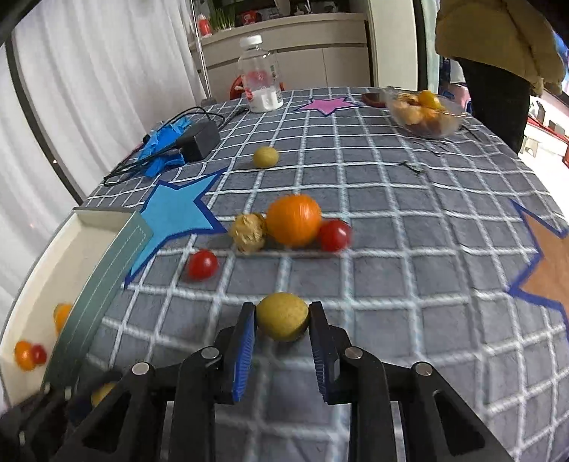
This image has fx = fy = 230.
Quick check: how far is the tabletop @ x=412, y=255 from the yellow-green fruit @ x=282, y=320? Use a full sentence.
Measured in 3D, the distance from the tabletop @ x=412, y=255 to the yellow-green fruit @ x=282, y=320 is 0.103 m.
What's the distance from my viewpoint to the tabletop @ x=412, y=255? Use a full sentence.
The camera sees the tabletop @ x=412, y=255 at a depth of 0.144 m.
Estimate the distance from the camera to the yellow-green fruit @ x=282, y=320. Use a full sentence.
Seen from the camera, the yellow-green fruit @ x=282, y=320 lies at a depth of 0.102 m.
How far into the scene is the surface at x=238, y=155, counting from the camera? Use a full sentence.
The range from the camera to the surface at x=238, y=155 is 0.289 m.
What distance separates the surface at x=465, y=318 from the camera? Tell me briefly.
The surface at x=465, y=318 sits 0.104 m from the camera.
